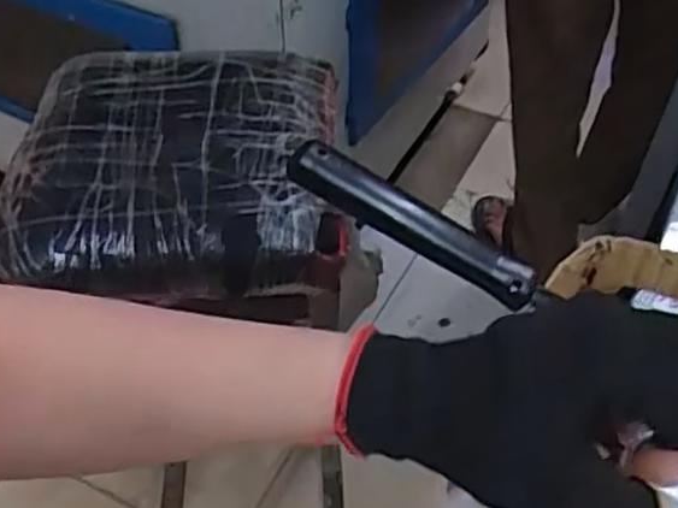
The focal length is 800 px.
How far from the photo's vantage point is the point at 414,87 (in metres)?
1.39

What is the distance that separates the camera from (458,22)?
4.869ft

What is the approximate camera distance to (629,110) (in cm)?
143.9

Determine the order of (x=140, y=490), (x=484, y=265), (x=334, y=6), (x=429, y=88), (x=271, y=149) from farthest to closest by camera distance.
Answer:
(x=429, y=88) > (x=140, y=490) > (x=334, y=6) > (x=271, y=149) > (x=484, y=265)

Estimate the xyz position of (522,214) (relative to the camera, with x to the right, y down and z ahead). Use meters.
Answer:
(0.367, -0.078, 1.603)

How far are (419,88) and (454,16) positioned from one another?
0.17 meters

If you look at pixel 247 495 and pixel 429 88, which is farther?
pixel 429 88

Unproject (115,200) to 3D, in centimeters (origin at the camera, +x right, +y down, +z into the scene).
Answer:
(-19.1, -4.6, 68.3)

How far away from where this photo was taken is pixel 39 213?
670 mm

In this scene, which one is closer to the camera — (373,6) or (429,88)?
(373,6)

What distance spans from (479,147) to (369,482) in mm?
934

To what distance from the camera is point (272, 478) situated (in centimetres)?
123.9

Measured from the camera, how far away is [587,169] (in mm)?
1547

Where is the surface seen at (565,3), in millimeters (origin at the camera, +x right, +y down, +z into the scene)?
(332, -368, 1171)

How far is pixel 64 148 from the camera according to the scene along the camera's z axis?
2.355ft

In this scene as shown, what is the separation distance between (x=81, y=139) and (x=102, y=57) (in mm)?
134

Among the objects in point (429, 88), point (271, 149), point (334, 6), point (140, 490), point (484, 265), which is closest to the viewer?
point (484, 265)

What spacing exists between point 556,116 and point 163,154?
2.821 feet

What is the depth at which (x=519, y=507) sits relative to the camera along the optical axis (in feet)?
0.88

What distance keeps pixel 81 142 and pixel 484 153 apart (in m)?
1.27

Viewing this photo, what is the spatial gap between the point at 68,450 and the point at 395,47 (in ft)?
3.66

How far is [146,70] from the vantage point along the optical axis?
79.0 centimetres

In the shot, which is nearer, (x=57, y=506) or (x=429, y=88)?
(x=57, y=506)
